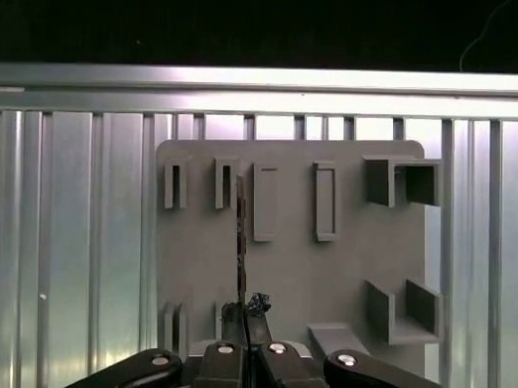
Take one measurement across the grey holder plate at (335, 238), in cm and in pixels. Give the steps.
Physical span ~ 20.6 cm
Opposite edges: (157, 256), (424, 256)
Span in the image = 424 - 157 = 267 px
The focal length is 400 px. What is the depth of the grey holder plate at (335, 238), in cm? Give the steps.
Distance = focal length * physical span / span in the image = 400 * 20.6 / 267 = 30.9 cm
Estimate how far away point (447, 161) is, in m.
0.313
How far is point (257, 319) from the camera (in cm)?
14.3
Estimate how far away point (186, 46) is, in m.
1.093
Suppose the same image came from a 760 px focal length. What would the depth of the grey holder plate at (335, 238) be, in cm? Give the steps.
Distance = focal length * physical span / span in the image = 760 * 20.6 / 267 = 58.6 cm
